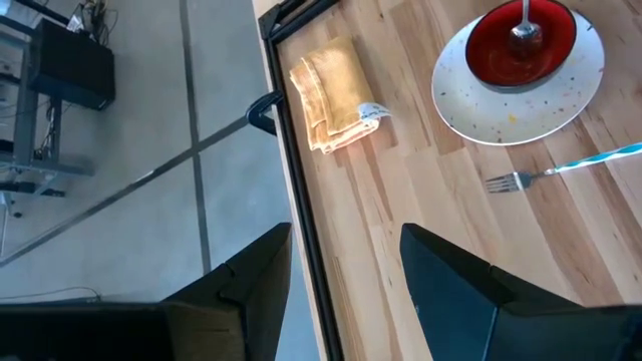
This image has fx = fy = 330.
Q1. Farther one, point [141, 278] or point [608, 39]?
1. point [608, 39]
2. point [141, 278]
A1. 2

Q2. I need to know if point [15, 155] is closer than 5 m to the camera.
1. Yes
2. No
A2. 1

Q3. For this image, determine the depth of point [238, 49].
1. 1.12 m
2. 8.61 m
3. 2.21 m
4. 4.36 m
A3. 3

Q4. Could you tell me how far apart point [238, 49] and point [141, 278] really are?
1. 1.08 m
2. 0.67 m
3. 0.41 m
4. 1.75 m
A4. 4

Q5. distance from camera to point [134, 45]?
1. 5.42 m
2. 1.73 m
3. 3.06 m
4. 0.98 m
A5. 3

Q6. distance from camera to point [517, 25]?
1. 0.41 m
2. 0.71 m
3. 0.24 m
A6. 1

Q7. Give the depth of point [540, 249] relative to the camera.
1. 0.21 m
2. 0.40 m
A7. 2

